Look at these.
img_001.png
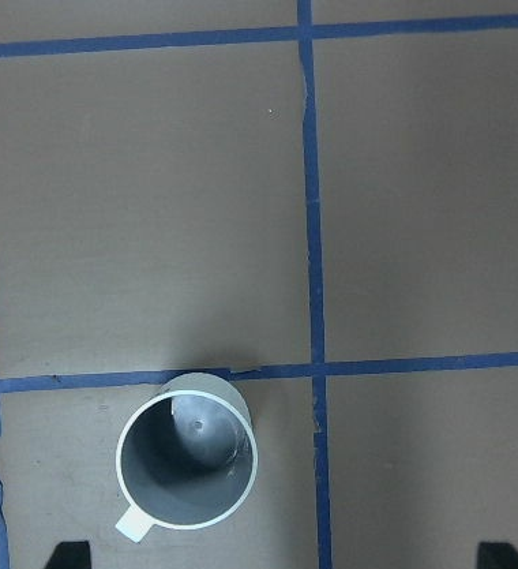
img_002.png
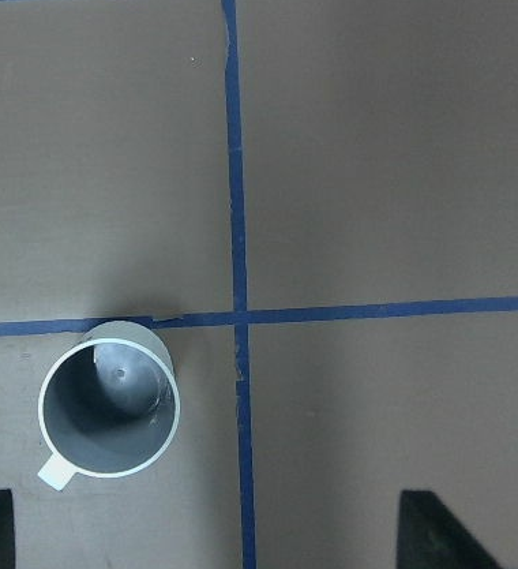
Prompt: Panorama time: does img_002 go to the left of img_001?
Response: no

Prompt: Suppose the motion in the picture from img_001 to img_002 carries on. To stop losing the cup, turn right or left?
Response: left

